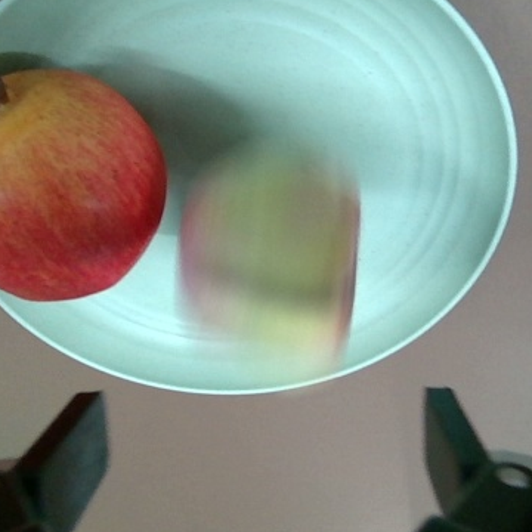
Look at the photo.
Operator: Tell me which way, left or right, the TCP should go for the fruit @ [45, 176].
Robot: left
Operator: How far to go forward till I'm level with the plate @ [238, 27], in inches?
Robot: 2.1 inches
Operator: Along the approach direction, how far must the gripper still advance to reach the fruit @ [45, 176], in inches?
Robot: 0.8 inches
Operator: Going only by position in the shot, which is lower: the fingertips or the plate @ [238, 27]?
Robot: the fingertips
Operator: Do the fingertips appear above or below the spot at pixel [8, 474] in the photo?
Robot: above
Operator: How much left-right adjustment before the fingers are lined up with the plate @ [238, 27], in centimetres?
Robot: left by 1.2 centimetres
